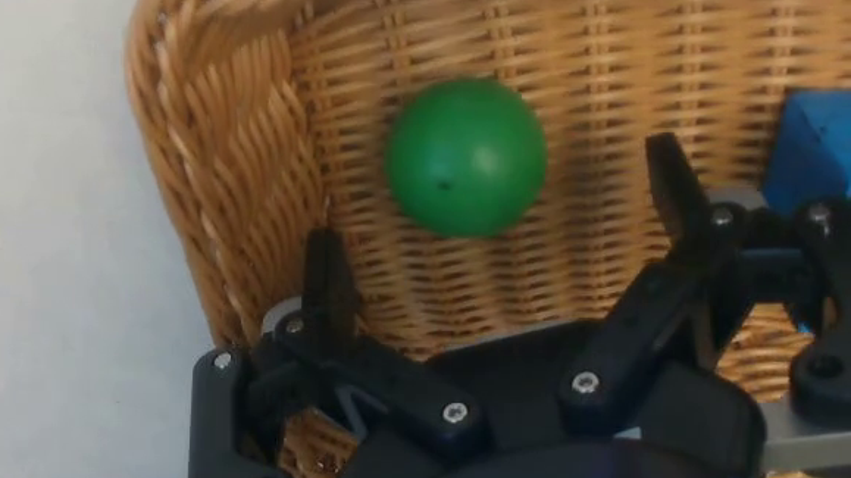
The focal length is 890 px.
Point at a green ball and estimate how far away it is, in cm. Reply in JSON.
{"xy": [468, 156], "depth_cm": 24.2}
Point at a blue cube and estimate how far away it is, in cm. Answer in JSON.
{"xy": [810, 149], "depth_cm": 24.3}
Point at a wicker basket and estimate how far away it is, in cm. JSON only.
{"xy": [227, 177], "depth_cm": 23.7}
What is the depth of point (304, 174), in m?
0.272
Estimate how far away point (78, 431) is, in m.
0.381
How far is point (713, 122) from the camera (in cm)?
26.6
